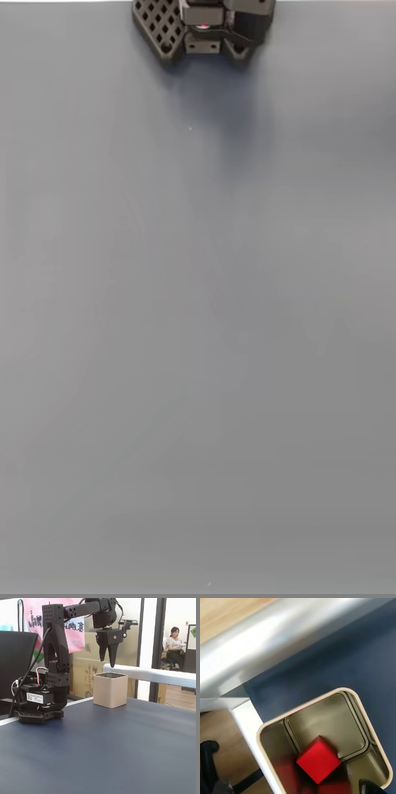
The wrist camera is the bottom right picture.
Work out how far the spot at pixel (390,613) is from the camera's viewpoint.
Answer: Somewhere near 17 centimetres.
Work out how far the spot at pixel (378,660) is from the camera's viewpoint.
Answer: Somewhere near 18 centimetres.
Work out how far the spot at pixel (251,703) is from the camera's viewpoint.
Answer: Somewhere near 20 centimetres.
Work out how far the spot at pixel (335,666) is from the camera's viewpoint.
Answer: Somewhere near 18 centimetres.
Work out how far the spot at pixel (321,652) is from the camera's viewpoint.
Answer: Somewhere near 18 centimetres.
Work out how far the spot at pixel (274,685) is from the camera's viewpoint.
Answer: Somewhere near 19 centimetres.
